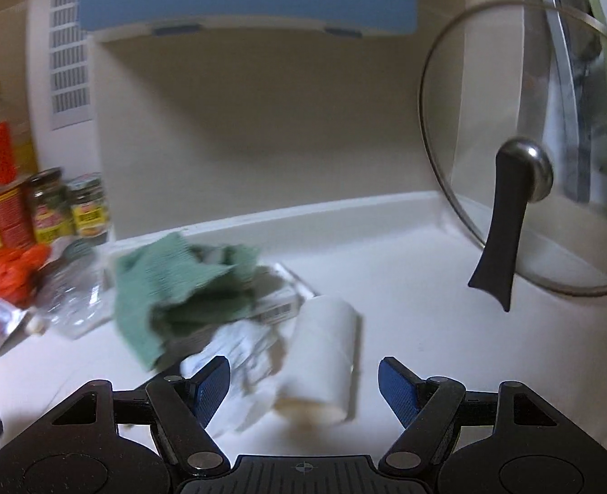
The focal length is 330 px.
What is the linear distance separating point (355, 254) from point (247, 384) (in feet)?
0.770

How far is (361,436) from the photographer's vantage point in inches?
7.59

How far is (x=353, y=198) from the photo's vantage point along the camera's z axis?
419 mm

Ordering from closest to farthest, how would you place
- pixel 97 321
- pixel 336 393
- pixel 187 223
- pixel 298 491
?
pixel 298 491 → pixel 336 393 → pixel 97 321 → pixel 187 223

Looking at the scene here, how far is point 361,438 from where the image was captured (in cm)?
19.1

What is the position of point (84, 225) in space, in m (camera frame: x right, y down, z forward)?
(-0.315, -0.039, 0.417)

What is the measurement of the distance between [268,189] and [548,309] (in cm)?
34.6

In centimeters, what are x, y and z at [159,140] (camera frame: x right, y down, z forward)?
(-13.6, -10.4, 29.2)

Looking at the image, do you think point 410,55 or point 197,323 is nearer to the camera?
point 197,323

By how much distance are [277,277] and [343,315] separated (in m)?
0.074

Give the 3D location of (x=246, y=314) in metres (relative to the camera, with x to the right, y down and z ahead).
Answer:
(-0.043, 0.051, 0.249)

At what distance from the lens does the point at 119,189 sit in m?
0.293

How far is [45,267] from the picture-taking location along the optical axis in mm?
285

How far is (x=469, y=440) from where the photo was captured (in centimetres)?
16.6

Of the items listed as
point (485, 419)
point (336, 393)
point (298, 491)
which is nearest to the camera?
point (298, 491)

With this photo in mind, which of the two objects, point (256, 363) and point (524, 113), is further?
point (524, 113)

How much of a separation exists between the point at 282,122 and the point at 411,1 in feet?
0.620

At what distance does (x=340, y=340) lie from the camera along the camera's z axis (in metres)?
0.253

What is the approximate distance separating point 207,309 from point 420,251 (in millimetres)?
288

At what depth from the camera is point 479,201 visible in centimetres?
43.2

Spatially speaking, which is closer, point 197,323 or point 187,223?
point 197,323

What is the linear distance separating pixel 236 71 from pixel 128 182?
0.149m

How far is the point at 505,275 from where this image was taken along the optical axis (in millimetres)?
303
